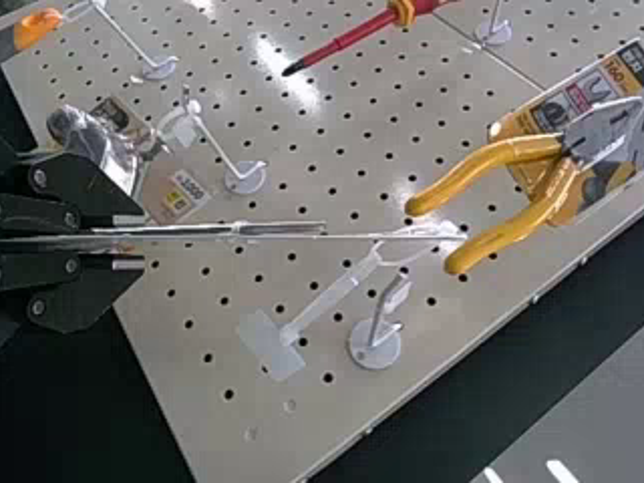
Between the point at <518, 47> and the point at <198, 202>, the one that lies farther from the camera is the point at <518, 47>.
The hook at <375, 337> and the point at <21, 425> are 24.6 cm apart.
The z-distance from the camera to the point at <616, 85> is 27.8 cm.
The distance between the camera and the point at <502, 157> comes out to 24.2 cm.
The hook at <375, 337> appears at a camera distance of 26.3 cm.
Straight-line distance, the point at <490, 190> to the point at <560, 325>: 11.4 cm.
